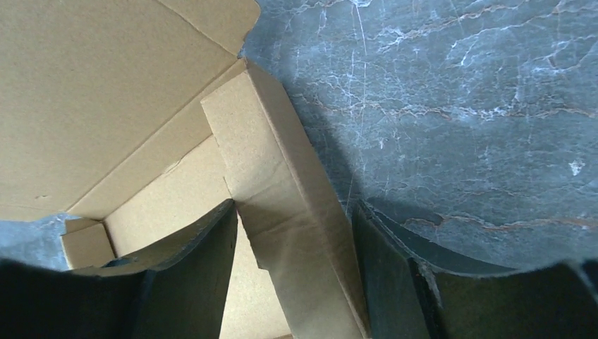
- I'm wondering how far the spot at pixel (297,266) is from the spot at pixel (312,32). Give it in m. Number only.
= 0.12
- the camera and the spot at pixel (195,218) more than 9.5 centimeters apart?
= Yes
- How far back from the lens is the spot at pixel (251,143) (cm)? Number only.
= 14
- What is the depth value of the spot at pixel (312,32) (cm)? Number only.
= 16
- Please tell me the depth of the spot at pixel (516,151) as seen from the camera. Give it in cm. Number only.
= 12
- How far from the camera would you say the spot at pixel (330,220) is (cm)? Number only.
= 13
